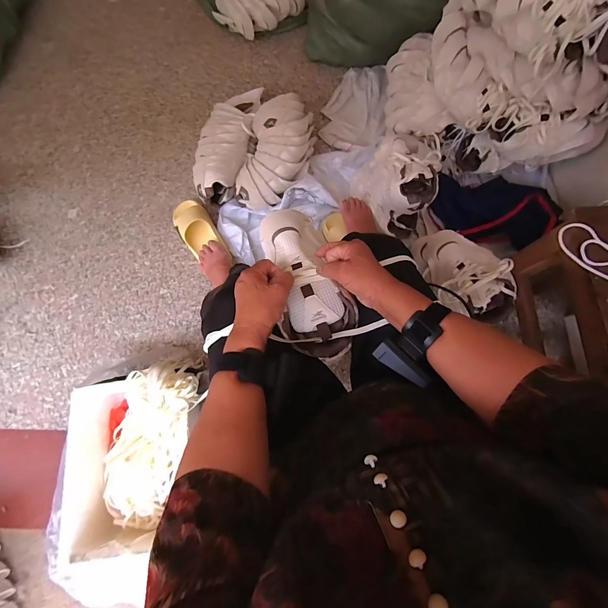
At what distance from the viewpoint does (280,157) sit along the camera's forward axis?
863mm

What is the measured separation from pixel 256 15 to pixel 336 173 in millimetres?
656

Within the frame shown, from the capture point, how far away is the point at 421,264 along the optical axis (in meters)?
0.74

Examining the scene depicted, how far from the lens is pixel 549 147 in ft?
2.39

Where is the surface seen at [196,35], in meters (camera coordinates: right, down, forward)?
(-0.412, -1.035, 1.142)

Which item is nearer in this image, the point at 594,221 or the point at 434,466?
the point at 434,466

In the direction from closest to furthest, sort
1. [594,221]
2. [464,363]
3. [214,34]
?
[464,363] < [594,221] < [214,34]

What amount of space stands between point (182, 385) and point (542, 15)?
3.216 ft

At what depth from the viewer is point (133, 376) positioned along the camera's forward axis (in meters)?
0.71

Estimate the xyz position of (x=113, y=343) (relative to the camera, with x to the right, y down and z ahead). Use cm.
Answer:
(-52.6, 10.5, 89.0)

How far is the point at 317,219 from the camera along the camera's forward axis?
936mm

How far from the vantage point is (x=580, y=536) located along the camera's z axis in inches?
7.16

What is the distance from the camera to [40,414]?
0.86m

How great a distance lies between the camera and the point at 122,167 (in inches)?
40.08

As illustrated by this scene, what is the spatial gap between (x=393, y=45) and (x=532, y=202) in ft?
2.09

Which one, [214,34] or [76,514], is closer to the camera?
[76,514]

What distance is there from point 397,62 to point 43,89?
1.22 metres

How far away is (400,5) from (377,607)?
44.31 inches

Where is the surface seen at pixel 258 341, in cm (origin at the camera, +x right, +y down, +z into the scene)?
(-5.2, 4.1, 36.9)

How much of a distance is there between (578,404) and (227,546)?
11.71 inches

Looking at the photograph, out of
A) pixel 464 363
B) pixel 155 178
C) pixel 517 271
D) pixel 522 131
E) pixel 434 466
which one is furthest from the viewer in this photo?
pixel 155 178

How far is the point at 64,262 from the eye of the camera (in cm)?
94.7

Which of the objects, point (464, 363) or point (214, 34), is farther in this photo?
point (214, 34)
